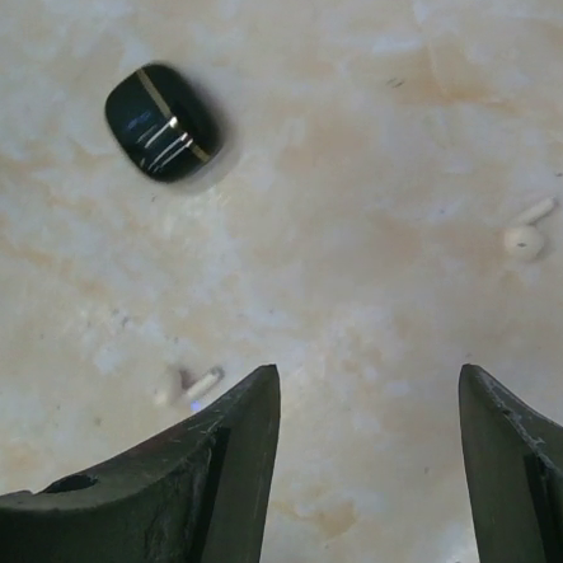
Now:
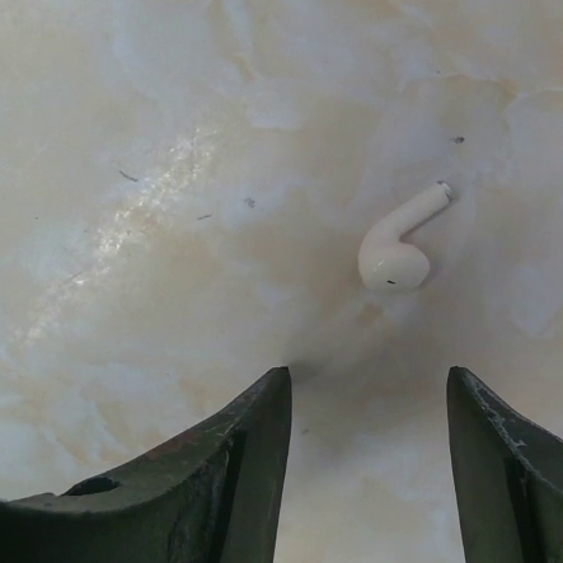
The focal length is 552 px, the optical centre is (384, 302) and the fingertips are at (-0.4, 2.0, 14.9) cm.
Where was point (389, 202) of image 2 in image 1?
[519, 209]
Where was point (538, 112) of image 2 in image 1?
out of view
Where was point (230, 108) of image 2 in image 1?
[434, 163]
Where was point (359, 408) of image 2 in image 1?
[502, 342]
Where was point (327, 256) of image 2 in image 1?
[483, 241]
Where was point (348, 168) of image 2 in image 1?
[496, 191]
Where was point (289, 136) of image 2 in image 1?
[464, 176]
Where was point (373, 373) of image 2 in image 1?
[511, 316]
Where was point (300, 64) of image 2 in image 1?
[470, 140]
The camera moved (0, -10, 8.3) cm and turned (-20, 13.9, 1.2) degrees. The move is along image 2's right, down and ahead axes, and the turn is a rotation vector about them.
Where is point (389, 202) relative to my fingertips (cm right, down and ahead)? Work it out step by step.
Same point in image 1: (519, 209)
Lens distortion: small
Without the rotation = (519, 209) rotated by (20, -13.9, -1.2) degrees = (385, -7)
Disparity in y = -7 - 202 = -209 px
Pixels from centre = -7 - 302 = -309 px
Depth = (focal length * move down - pixels from centre * move ahead) / disparity = (552 * (-10) - (-309) * 8.3) / (-209) = (-5520 - (-2564.7)) / (-209) = -2955.3 / (-209) = 14.1 cm
Right of the camera = (x - centre x) * depth / focal length = (389 - 384) * 14.1 / 552 = 0.1 cm
Down from the camera = (y - centre y) * depth / focal length = (202 - 302) * 14.1 / 552 = -2.6 cm
Offset = (right, down, depth) - fingertips = (0.1, -2.6, 14.1) - (-0.4, 2.0, 14.9) = (0.5, -4.6, -0.8) cm
Between the fingers? no
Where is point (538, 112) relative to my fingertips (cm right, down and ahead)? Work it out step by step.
Same point in image 1: out of view, so can't triangulate
Estimated depth ≈ 14.1 cm
Right of the camera = (x - centre x) * depth / focal length = (538 - 384) * 14.1 / 552 = 3.9 cm
Down from the camera = (y - centre y) * depth / focal length = (112 - 302) * 14.1 / 552 = -4.9 cm
Offset = (right, down, depth) - fingertips = (3.9, -4.9, 14.1) - (-0.4, 2.0, 14.9) = (4.3, -6.9, -0.8) cm
Between the fingers? no
